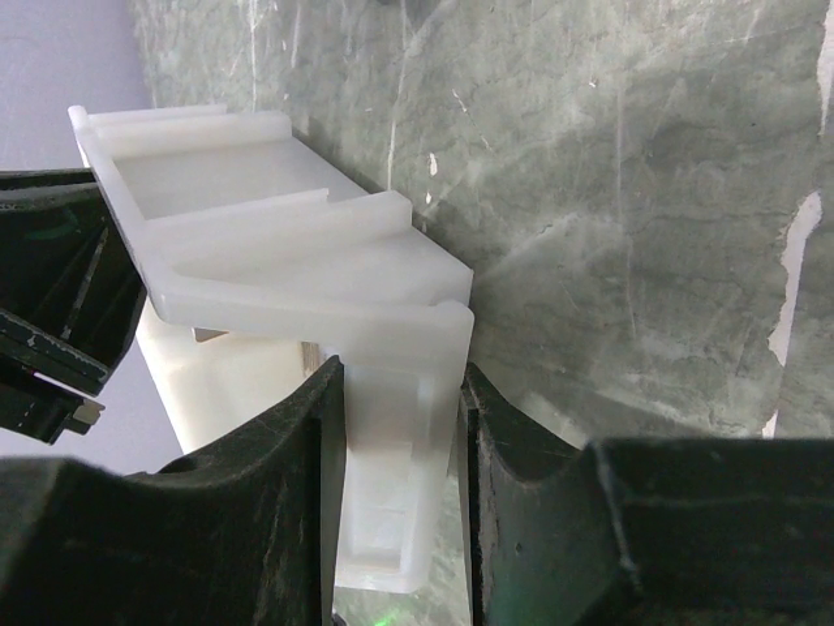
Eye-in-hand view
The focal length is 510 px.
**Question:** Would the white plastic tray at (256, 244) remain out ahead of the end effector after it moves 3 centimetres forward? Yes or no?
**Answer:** No

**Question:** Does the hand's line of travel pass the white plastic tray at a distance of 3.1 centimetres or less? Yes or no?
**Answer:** No

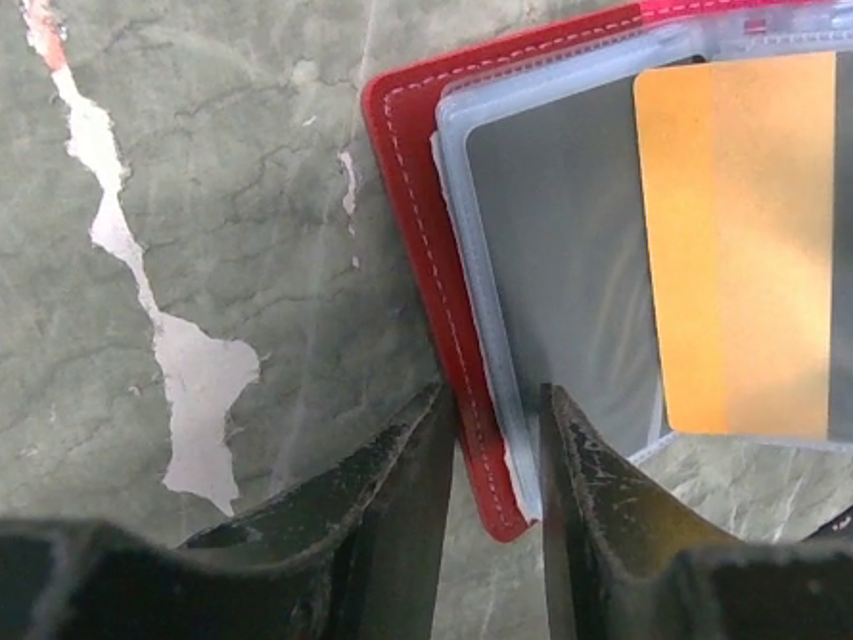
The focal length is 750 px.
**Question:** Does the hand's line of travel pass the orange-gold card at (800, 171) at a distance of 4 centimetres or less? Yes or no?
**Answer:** No

